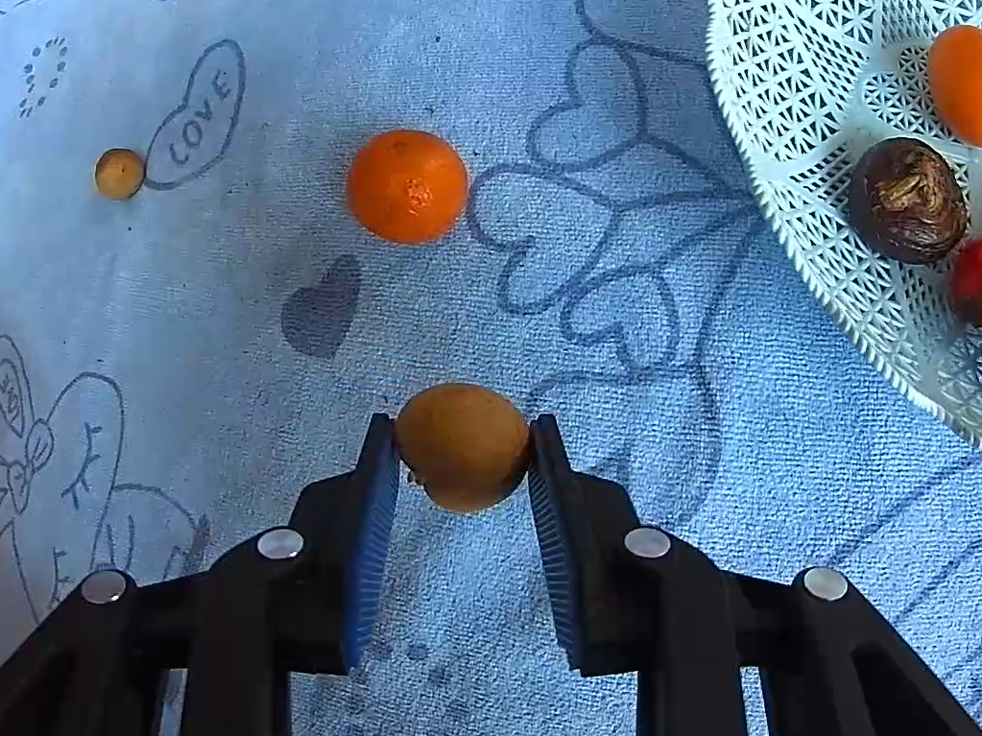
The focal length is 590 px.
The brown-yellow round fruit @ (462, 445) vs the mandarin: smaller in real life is the brown-yellow round fruit.
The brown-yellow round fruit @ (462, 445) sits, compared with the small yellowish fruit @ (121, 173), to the right in the photo.
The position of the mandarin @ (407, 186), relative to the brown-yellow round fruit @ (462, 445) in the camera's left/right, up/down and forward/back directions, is 0.02 m to the left, 0.06 m up and 0.07 m forward.
